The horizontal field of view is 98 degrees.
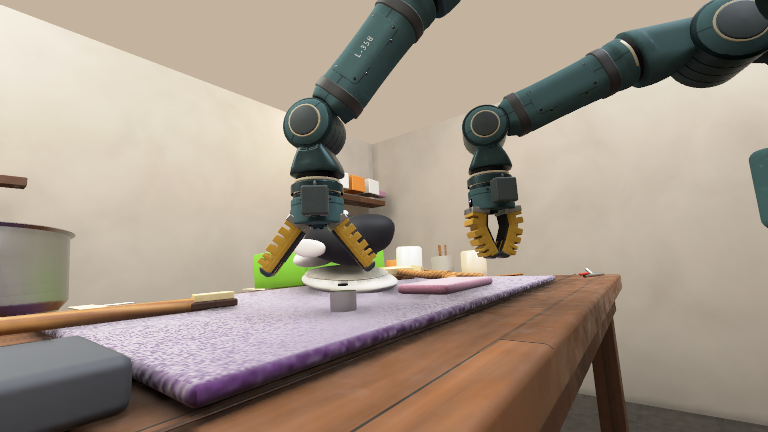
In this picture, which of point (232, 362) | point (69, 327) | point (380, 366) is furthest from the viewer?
point (69, 327)

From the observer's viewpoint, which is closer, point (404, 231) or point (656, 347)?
point (656, 347)

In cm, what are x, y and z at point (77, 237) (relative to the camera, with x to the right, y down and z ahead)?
(-128.9, 9.0, 140.9)

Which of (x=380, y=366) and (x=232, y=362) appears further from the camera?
(x=380, y=366)

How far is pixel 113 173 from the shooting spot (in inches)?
60.39

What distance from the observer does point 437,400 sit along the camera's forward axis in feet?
0.653

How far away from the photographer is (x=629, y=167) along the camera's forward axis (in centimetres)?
189.2

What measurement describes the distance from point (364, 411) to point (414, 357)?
107 mm

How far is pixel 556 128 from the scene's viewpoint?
214.0 cm

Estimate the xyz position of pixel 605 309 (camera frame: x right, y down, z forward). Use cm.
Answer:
(43.5, 18.4, 65.9)

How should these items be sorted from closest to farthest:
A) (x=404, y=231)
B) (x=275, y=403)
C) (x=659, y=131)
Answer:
(x=275, y=403) < (x=659, y=131) < (x=404, y=231)

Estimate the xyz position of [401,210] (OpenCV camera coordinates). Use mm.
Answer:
(148, -47, 2836)

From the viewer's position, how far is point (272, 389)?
22.0 centimetres

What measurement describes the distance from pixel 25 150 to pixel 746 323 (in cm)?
321.5

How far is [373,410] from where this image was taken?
190mm

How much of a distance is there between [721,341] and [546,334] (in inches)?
78.65

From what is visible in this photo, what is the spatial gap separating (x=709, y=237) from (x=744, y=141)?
19.11 inches

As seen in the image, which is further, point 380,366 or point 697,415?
point 697,415

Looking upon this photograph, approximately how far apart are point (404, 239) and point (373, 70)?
2398 millimetres

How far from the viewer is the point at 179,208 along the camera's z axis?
173.6 cm

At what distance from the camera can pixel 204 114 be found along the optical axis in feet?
6.233

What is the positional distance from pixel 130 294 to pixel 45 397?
1.690 m

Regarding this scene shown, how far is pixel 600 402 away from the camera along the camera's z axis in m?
1.056
